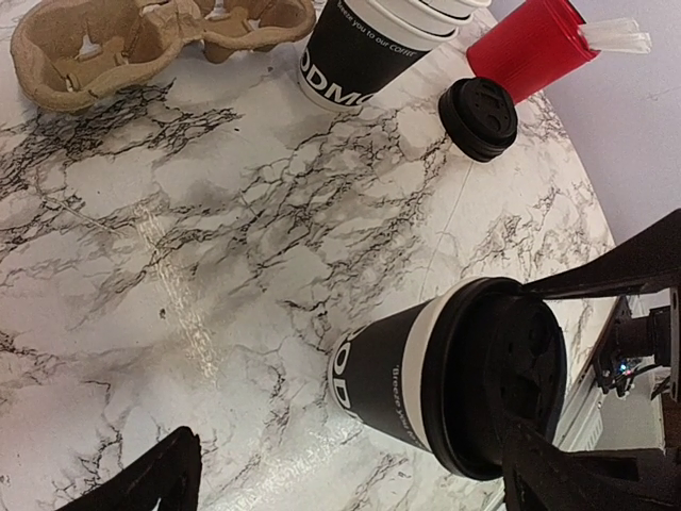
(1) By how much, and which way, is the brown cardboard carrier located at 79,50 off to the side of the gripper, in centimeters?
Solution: 18.9cm to the left
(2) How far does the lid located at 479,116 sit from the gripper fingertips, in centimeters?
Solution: ~32.4cm
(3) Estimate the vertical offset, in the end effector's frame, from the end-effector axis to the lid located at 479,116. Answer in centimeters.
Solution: 8.5cm up
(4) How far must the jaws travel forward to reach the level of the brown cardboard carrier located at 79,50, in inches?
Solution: ~6.1in
